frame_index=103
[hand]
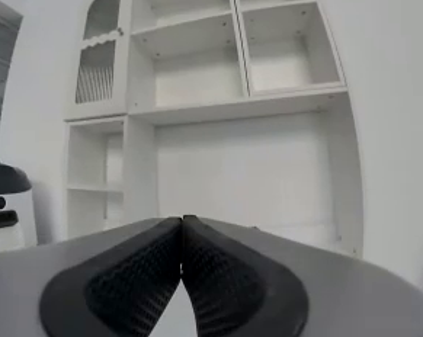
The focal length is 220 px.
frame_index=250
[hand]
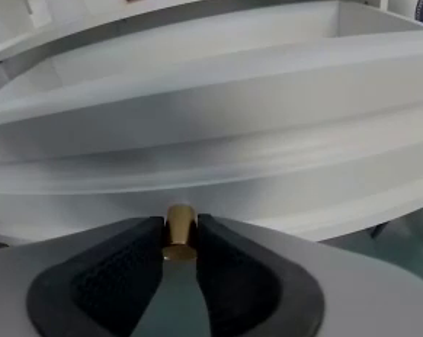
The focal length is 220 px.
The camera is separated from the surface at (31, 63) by 26.8 cm.
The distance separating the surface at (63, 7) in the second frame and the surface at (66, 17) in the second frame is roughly 3.0 cm.
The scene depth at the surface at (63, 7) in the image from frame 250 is 45.1 cm.
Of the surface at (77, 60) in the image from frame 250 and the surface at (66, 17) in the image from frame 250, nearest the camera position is the surface at (77, 60) in the image from frame 250.
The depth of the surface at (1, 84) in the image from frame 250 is 24.1 cm.
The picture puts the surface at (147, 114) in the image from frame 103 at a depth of 68.3 cm.
